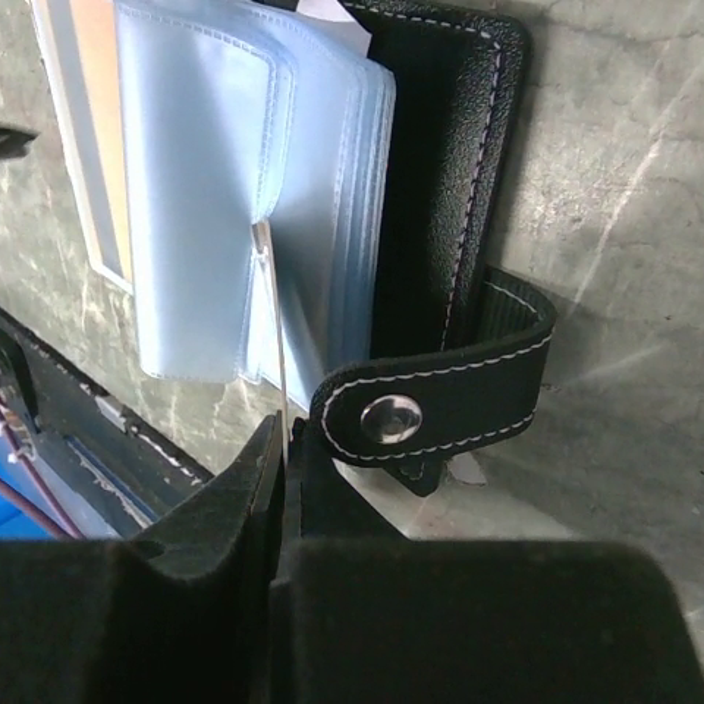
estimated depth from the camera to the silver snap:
10.2 centimeters.
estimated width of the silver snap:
1.0 centimeters.
